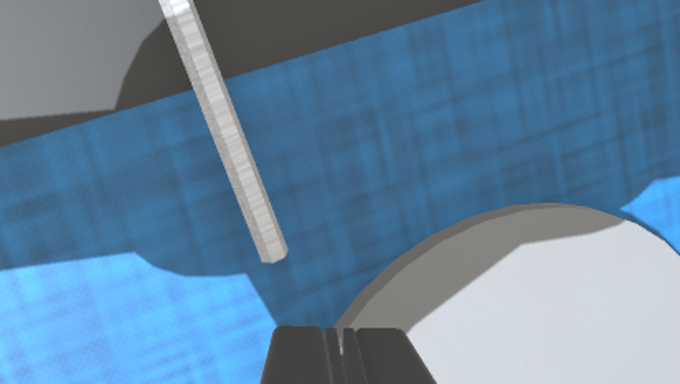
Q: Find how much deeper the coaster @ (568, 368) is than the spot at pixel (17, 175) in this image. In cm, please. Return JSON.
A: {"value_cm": 4.3}
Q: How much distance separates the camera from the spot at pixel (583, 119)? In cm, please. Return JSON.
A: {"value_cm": 14.9}
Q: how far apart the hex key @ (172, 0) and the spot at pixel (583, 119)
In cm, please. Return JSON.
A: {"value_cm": 8.0}
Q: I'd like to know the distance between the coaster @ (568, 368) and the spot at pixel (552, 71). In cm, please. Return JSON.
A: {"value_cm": 5.7}
